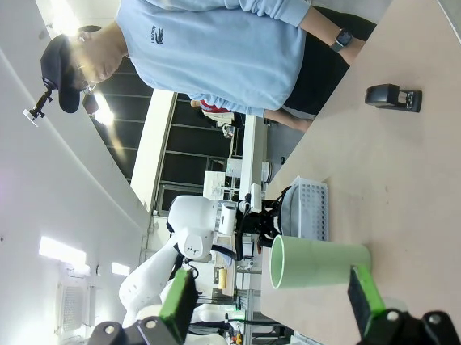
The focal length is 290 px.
Measure the green cup near (317,262) for me, longest side. No need to be exact. Spell it out.

eighteen centimetres

Of the stapler near (392,97) and the green cup near (317,262), which one is farther from the camera?

the green cup

